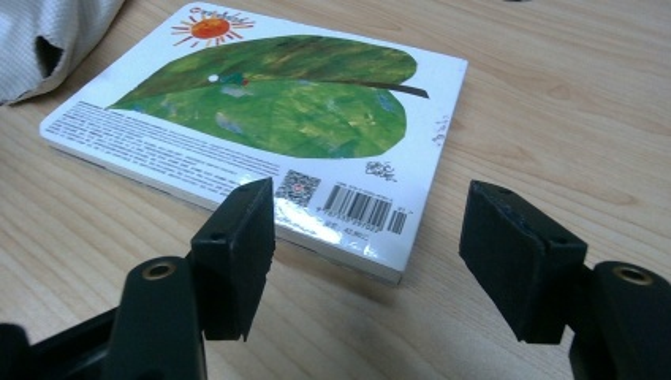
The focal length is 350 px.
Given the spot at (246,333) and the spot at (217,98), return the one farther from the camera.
the spot at (217,98)
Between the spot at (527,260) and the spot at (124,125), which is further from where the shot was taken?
the spot at (124,125)
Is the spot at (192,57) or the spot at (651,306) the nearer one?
the spot at (651,306)
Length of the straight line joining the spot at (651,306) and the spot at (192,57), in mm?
~207 mm
